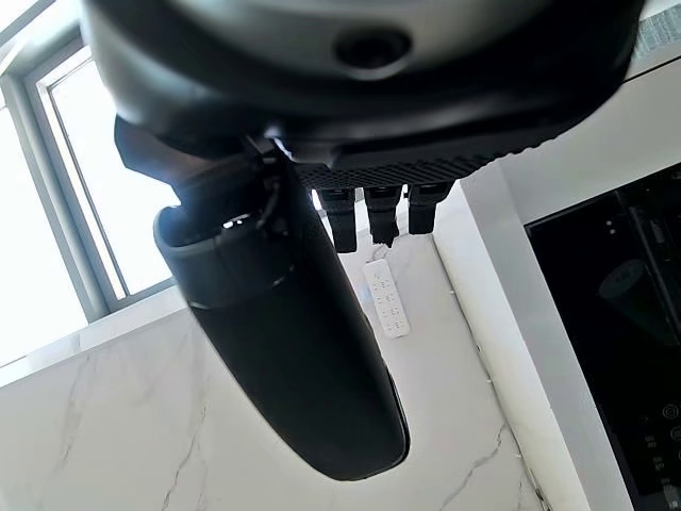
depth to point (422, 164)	71 millimetres
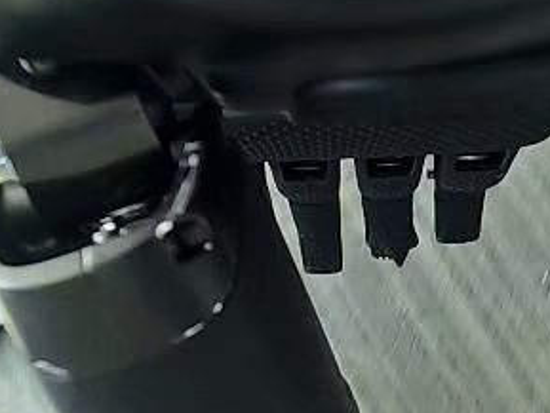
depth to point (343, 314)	704 millimetres
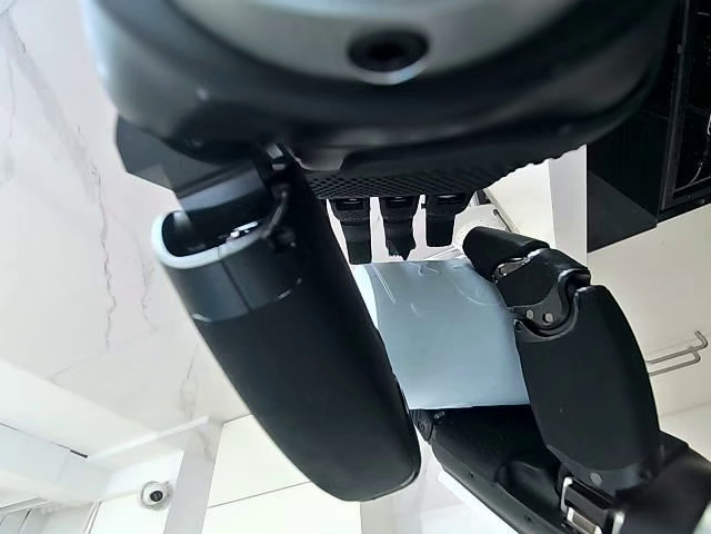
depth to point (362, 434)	79 millimetres
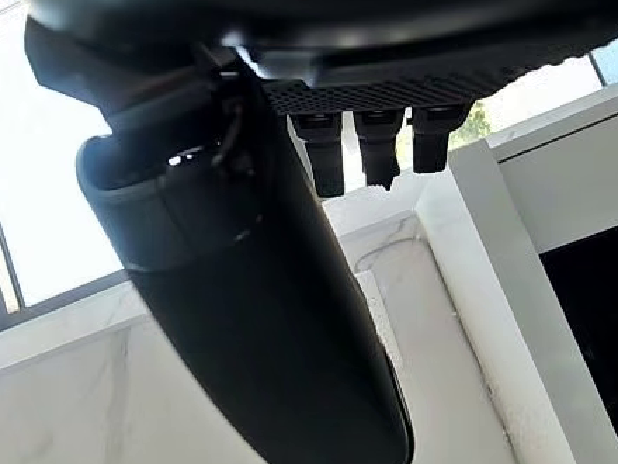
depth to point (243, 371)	69 millimetres
